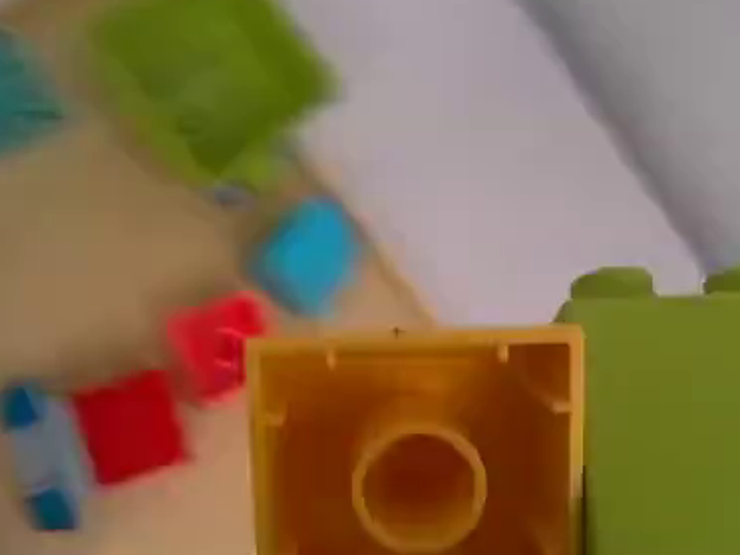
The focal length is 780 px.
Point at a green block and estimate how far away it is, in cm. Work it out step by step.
Pixel: (203, 62)
Edge pixels: (139, 133), (290, 23)
Size in pixels = sqrt((290 - 139)^2 + (133 - 23)^2) = 187 px
Actual size: about 6.3 cm
Distance from the camera = focal length * actual size / size in pixels = 780 * 6.3 / 187 = 26.3 cm
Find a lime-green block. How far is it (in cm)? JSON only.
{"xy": [739, 444], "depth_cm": 7.8}
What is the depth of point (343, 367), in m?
0.079
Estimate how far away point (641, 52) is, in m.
0.390
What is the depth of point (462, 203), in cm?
35.3
